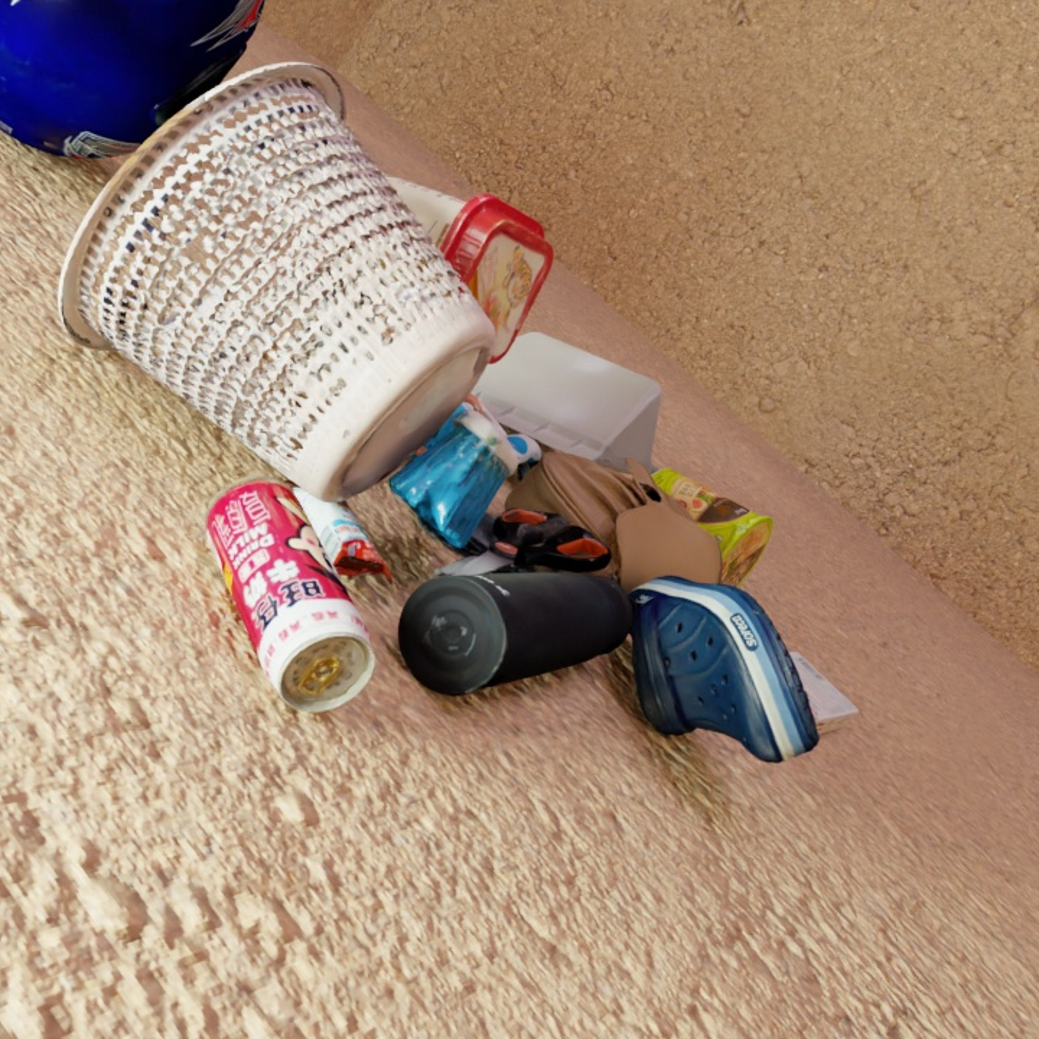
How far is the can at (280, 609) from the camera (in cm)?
67.3
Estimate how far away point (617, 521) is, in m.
1.089
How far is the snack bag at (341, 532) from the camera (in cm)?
82.2
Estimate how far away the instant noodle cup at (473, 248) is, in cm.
94.9
